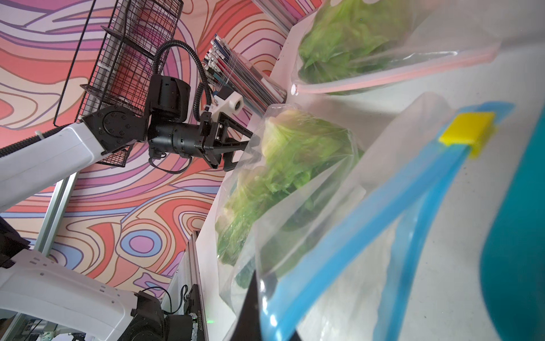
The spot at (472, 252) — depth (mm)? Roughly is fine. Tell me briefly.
Depth: 134 mm.

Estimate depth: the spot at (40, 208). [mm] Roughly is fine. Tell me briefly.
About 485 mm.

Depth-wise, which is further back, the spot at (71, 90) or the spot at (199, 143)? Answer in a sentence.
The spot at (71, 90) is the more distant one.

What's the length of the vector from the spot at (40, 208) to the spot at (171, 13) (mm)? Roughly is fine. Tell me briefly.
Around 567 mm, point to point.

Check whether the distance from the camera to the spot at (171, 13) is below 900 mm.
yes

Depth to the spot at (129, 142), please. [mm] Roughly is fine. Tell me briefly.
About 313 mm.

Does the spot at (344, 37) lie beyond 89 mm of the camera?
yes

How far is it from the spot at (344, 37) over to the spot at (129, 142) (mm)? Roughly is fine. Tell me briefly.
Roughly 339 mm in a straight line.

